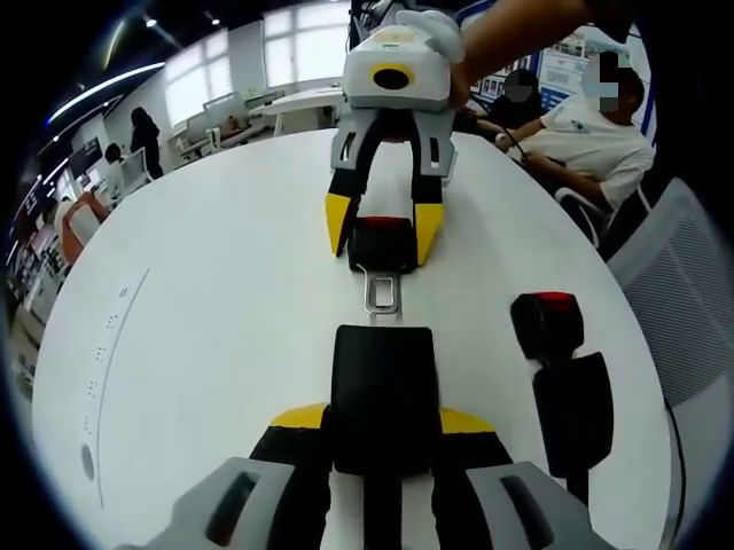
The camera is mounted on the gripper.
- How much distance lies between the spot at (x=244, y=354) and the spot at (x=197, y=169), point to point (mm)?
= 527
- the depth at the spot at (x=240, y=429) (mm)?
= 110
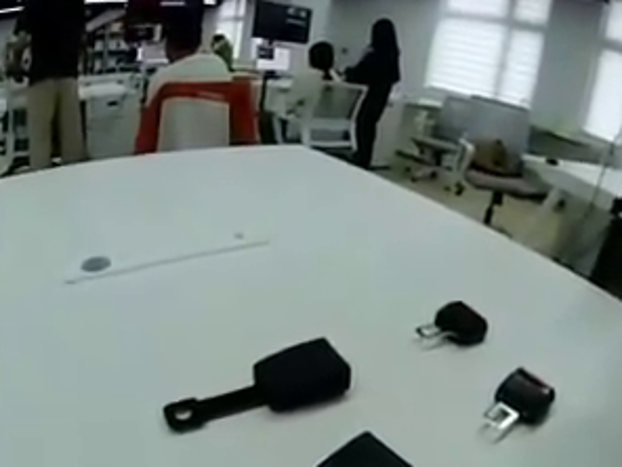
- How much distance lies between the spot at (x=454, y=106) and the spot at (x=442, y=17), point to point (mm)?
= 2412
- the depth at the spot at (x=364, y=1) (mm)?
= 6307
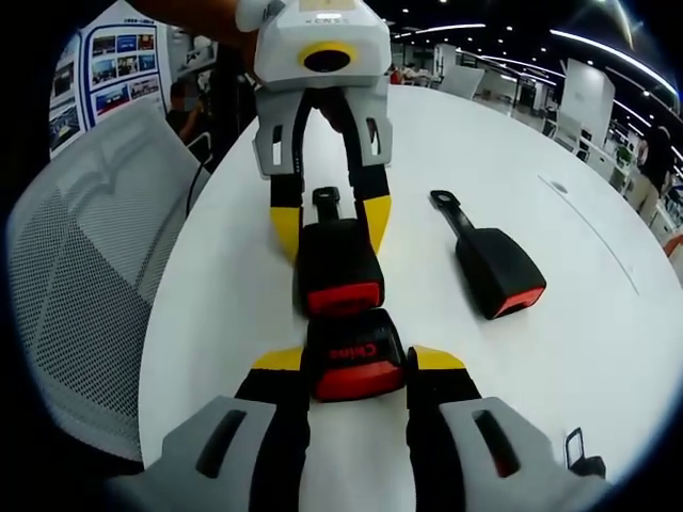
- How much distance lies between the spot at (x=404, y=152) and the spot at (x=255, y=216), point to point (mm)?
= 254
- the depth at the spot at (x=515, y=171) (mm)?
= 307
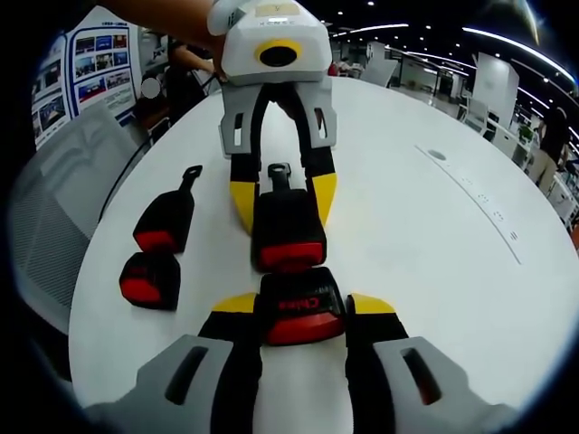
- How much distance lies between the spot at (x=398, y=232) and the spot at (x=328, y=193), point to point (mm)?
= 80
- the depth at the spot at (x=392, y=260) (mm)?
= 145
